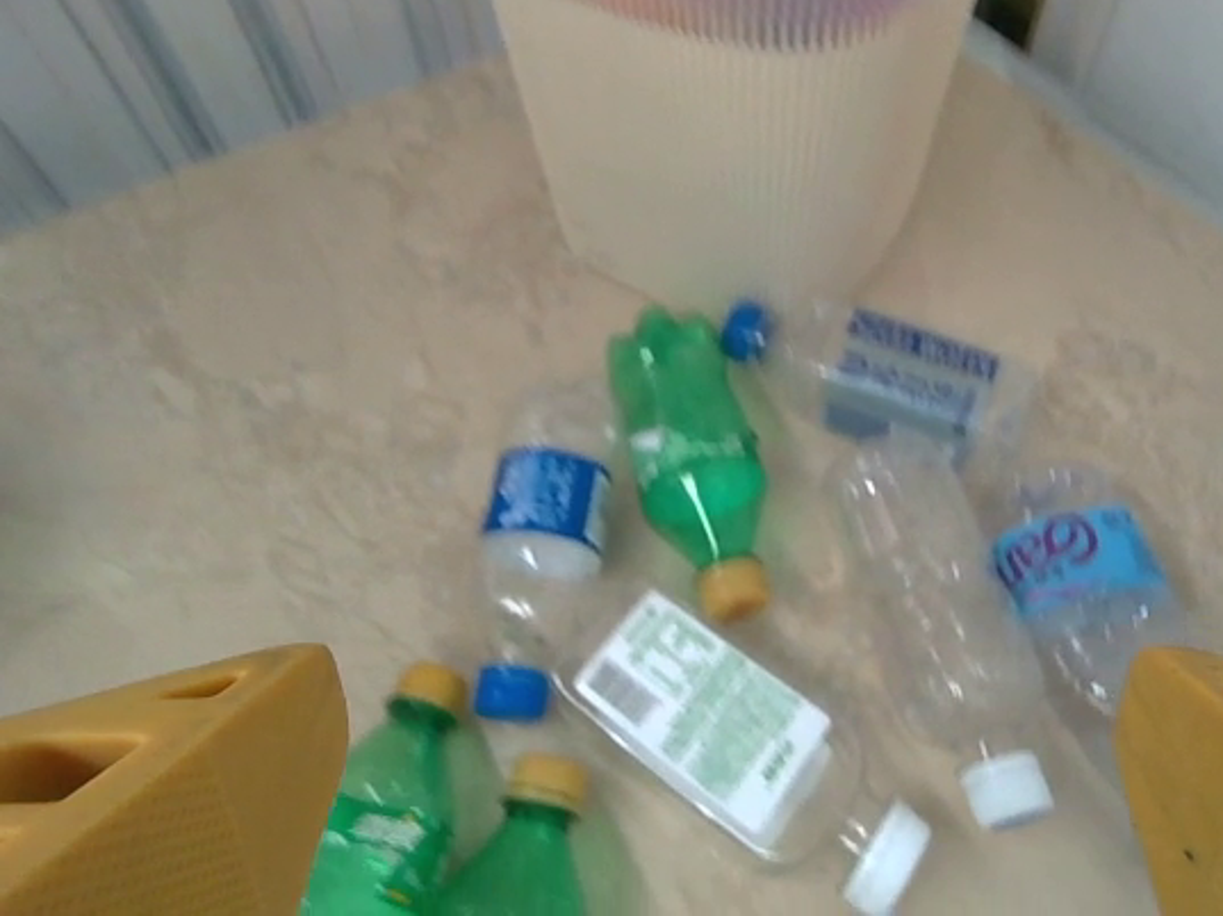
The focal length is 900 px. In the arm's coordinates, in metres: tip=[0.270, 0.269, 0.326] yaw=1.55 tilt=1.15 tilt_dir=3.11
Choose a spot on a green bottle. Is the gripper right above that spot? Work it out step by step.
Green bottle: pixel (524, 871)
Going straight down, the gripper lands: below the picture
Error right in the picture ≈ -0.070 m
Error up in the picture ≈ 0.026 m
Picture right, in the arm's axes = (cos(yaw), sin(yaw)) = (cos(1.55), sin(1.55)) = (0.021, 1.000)
Picture up, in the arm's axes = (-sin(yaw), cos(yaw)) = (-1.000, 0.021)
Move = error right · picture right + error up · picture up = -0.070 · (0.021, 1.000) + 0.026 · (-1.000, 0.021) = (-0.027, -0.069) m
Target = tip + move = (0.270, 0.269) + (-0.027, -0.069) = (0.243, 0.200) m
Length of the move = √((-0.027)² + (-0.069)²) = 0.074 m
Lined up (within 0.02 m)? 0.074 ≥ 0.02, so no
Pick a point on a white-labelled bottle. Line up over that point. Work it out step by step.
White-labelled bottle: pixel (752, 750)
Going straight down, the gripper lands: below the picture
Error right in the picture ≈ 0.013 m
Error up in the picture ≈ 0.068 m
Picture right, in the arm's axes = (cos(yaw), sin(yaw)) = (cos(1.55), sin(1.55)) = (0.021, 1.000)
Picture up, in the arm's axes = (-sin(yaw), cos(yaw)) = (-1.000, 0.021)
Move = error right · picture right + error up · picture up = 0.013 · (0.021, 1.000) + 0.068 · (-1.000, 0.021) = (-0.068, 0.014) m
Target = tip + move = (0.270, 0.269) + (-0.068, 0.014) = (0.202, 0.283) m
Length of the move = √((-0.068)² + 0.014²) = 0.069 m
Lined up already (within 0.02 m)? 0.069 ≥ 0.02, so no
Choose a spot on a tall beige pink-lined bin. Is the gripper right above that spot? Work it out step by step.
Tall beige pink-lined bin: pixel (736, 3)
Going straight down, the gripper lands: below the picture
Error right in the picture ≈ 0.002 m
Error up in the picture ≈ 0.296 m
Picture right, in the arm's axes = (cos(yaw), sin(yaw)) = (cos(1.55), sin(1.55)) = (0.021, 1.000)
Picture up, in the arm's axes = (-sin(yaw), cos(yaw)) = (-1.000, 0.021)
Move = error right · picture right + error up · picture up = 0.002 · (0.021, 1.000) + 0.296 · (-1.000, 0.021) = (-0.296, 0.008) m
Target = tip + move = (0.270, 0.269) + (-0.296, 0.008) = (-0.026, 0.277) m
Length of the move = √((-0.296)² + 0.008²) = 0.296 m
Lined up (within 0.02 m)? 0.296 ≥ 0.02, so no
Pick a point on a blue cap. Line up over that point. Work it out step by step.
Blue cap: pixel (513, 693)
Going straight down, the gripper lands: below the picture
Error right in the picture ≈ -0.085 m
Error up in the picture ≈ 0.091 m
Picture right, in the arm's axes = (cos(yaw), sin(yaw)) = (cos(1.55), sin(1.55)) = (0.021, 1.000)
Picture up, in the arm's axes = (-sin(yaw), cos(yaw)) = (-1.000, 0.021)
Move = error right · picture right + error up · picture up = -0.085 · (0.021, 1.000) + 0.091 · (-1.000, 0.021) = (-0.093, -0.083) m
Target = tip + move = (0.270, 0.269) + (-0.093, -0.083) = (0.177, 0.186) m
Length of the move = √((-0.093)² + (-0.083)²) = 0.125 m
Lined up already (within 0.02 m)? 0.125 ≥ 0.02, so no
